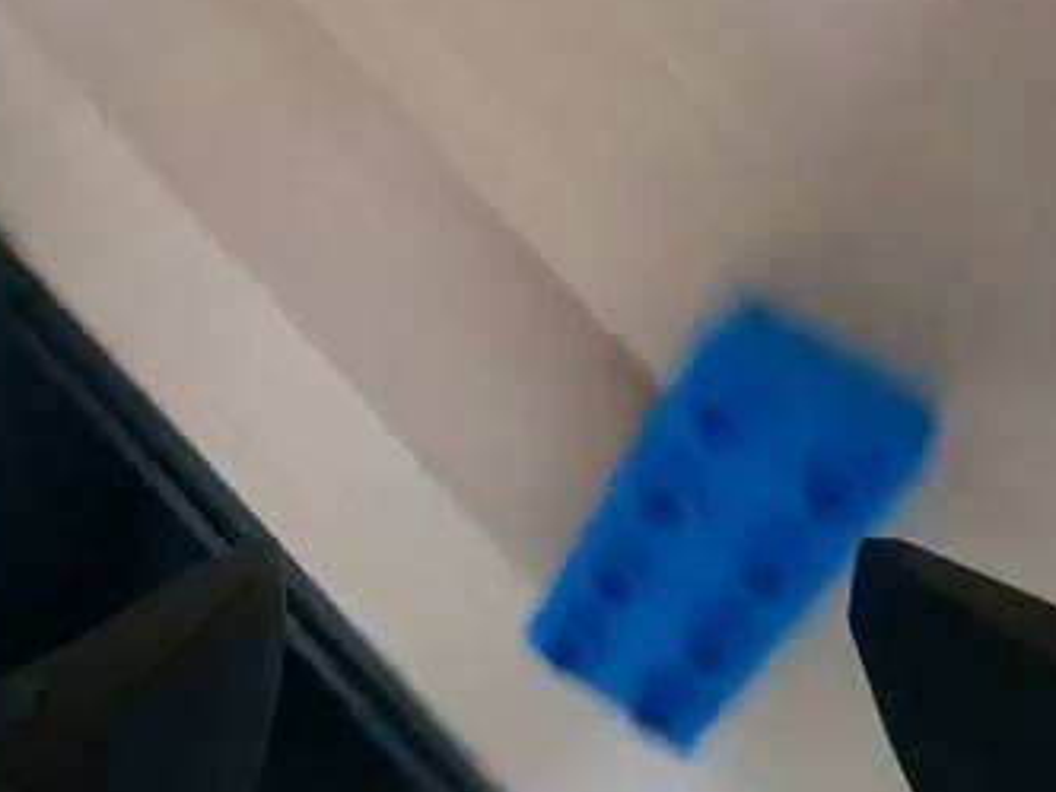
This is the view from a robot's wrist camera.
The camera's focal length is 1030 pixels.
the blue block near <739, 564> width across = 3.4 cm
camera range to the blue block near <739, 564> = 14.8 cm
